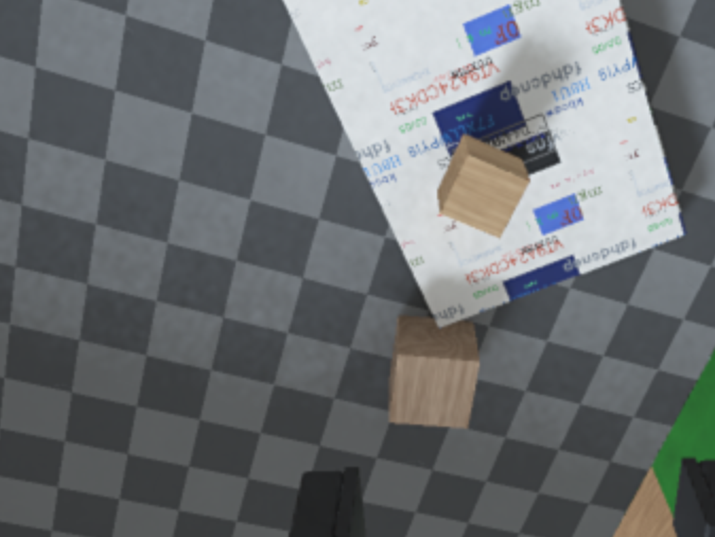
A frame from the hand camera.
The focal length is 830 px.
> Straight-line distance, the block at x=482, y=187 to the book at x=489, y=58? Report lengths in mm. Leave out the unit.
53
> The book at x=489, y=58 and point x=54, y=457: which of them is farther from the lens?
point x=54, y=457
> Tell me which of point x=408, y=276 and the block at x=482, y=187 sits nearer to the lens.
block at x=482, y=187
